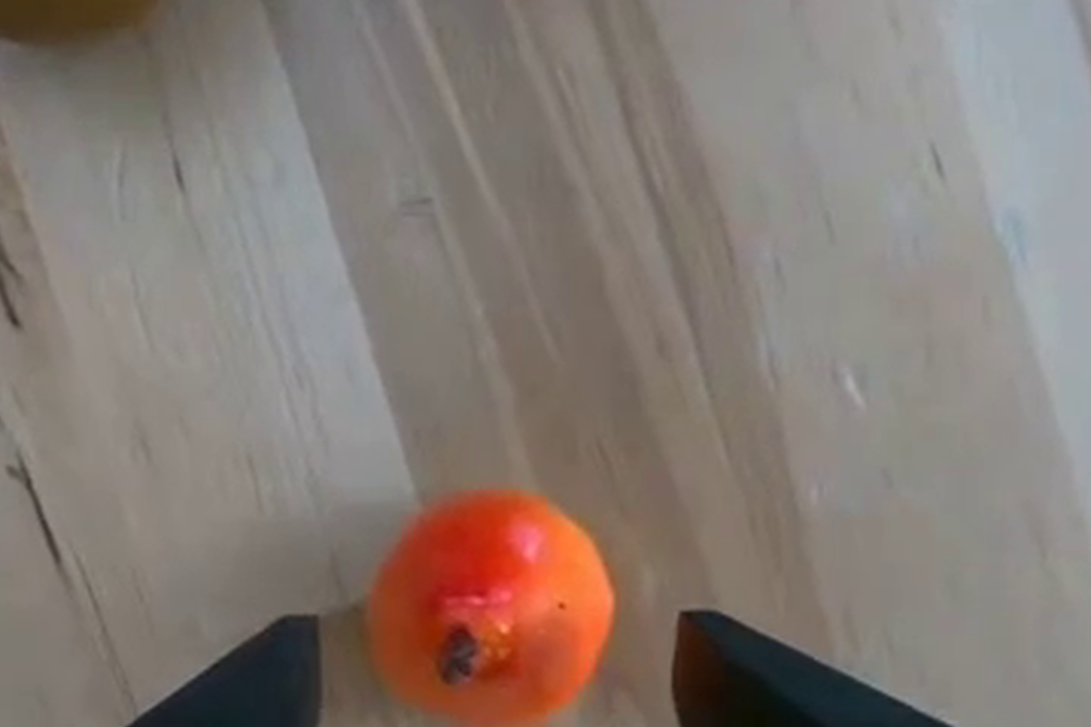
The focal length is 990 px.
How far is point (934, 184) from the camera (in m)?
0.134
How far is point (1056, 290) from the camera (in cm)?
13.3
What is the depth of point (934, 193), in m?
0.134
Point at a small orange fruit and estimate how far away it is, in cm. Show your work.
Position in the image: (493, 603)
Edges: (384, 567), (604, 647)
Apparent size = sqrt((604 - 384)^2 + (647 - 567)^2) = 234 px
Actual size ≈ 3.0 cm
Depth = focal length * actual size / apparent size = 990 * 3.0 / 234 = 12.7 cm
